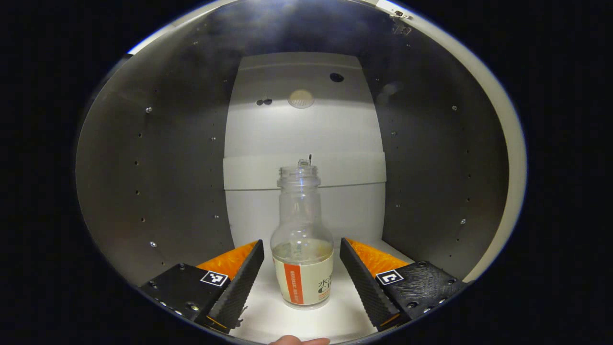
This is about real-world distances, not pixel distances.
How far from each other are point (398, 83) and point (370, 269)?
296 mm

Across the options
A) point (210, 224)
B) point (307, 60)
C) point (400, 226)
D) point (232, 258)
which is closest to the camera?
point (232, 258)

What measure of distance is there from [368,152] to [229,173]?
0.881 ft

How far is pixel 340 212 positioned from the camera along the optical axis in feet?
0.889

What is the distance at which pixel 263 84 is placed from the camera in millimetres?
280

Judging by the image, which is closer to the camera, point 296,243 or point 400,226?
point 296,243

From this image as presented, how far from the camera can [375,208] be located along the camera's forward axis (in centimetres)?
27.2

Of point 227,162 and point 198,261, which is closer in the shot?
point 198,261

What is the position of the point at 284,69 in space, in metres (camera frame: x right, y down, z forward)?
(-0.050, -0.282, 0.282)

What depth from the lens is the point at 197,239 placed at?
0.495 ft

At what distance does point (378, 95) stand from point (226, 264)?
382 millimetres

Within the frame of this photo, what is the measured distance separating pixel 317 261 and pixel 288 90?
0.336m

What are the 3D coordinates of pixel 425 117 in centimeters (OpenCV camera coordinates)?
(16.7, -8.9, 14.9)

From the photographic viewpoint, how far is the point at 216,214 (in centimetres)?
21.9

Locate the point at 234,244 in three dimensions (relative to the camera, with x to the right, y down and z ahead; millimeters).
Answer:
(-144, 161, 258)

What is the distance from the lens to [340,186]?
273 mm

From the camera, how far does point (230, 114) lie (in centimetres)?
27.3

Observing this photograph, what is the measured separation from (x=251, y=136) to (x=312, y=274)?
26.9 cm

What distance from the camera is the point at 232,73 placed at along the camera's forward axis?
0.823ft

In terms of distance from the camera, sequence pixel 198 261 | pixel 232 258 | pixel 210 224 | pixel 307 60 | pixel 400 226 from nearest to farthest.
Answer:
pixel 232 258
pixel 198 261
pixel 210 224
pixel 400 226
pixel 307 60

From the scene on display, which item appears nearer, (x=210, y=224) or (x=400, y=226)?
(x=210, y=224)

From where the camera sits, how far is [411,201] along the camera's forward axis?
204 millimetres

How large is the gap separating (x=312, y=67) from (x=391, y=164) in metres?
0.305
